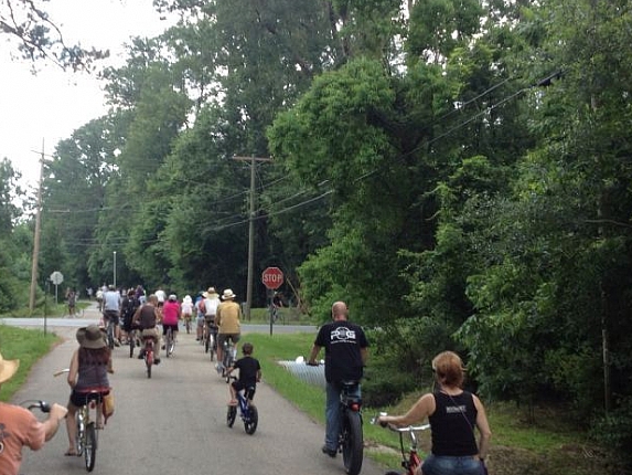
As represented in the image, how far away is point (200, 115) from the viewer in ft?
171

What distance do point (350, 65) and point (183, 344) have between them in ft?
41.0

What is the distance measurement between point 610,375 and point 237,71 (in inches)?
1263

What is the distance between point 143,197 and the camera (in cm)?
6983

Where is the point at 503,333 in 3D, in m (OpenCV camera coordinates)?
(2.58, 1.33, 11.34)

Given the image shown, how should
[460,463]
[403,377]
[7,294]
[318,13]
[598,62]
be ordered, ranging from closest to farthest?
[460,463]
[598,62]
[403,377]
[318,13]
[7,294]

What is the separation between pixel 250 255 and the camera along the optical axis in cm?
4575

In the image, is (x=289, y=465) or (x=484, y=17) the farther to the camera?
(x=484, y=17)

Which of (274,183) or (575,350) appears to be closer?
(575,350)

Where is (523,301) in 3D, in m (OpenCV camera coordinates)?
(2.94, 0.91, 11.73)

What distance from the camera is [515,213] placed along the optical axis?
979cm

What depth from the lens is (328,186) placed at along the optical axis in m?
23.4

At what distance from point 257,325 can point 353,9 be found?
2341 centimetres

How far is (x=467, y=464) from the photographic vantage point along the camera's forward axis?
5.36 metres

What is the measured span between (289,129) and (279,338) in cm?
1219

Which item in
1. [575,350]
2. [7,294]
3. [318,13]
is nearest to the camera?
[575,350]

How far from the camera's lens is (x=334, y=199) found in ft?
73.0

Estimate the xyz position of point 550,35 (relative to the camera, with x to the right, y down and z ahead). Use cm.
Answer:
(295, -254, 1051)

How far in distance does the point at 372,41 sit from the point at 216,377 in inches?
428

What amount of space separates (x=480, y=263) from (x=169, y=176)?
47159mm

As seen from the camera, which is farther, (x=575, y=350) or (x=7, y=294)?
(x=7, y=294)

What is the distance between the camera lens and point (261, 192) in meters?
52.8

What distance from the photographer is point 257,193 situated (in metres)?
52.8
